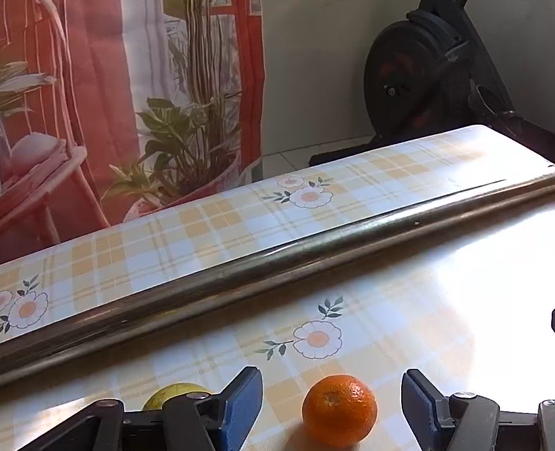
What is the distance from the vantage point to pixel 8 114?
46.3cm

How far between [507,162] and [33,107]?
0.633m

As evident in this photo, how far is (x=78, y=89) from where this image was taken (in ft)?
1.845

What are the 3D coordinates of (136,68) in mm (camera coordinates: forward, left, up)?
(645, 245, 273)

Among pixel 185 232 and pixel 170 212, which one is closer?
pixel 185 232

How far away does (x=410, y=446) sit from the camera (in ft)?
0.607

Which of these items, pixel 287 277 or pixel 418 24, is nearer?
pixel 287 277

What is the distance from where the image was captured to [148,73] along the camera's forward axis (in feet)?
2.203

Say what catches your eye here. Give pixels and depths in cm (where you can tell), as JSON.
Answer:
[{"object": "checked tablecloth", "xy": [448, 314], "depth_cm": 25.8}, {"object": "yellow-green citrus", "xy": [160, 398]}, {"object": "long metal pole", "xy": [283, 264], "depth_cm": 27.3}, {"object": "exercise bike", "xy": [475, 49], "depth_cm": 91.4}, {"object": "small orange mandarin", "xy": [339, 409], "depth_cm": 18.1}]

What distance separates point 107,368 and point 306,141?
131.1 centimetres

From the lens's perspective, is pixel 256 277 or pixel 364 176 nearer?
pixel 256 277

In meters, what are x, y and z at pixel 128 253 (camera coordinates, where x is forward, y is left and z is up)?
(0.330, 0.126, -0.021)

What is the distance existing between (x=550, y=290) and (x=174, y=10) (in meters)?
0.714

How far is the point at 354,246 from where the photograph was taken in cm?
29.0

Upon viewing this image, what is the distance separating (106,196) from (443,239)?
56.8 centimetres

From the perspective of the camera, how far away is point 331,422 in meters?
0.180

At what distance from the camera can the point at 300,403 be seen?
21.3 cm

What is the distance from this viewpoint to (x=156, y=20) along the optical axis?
0.636 m
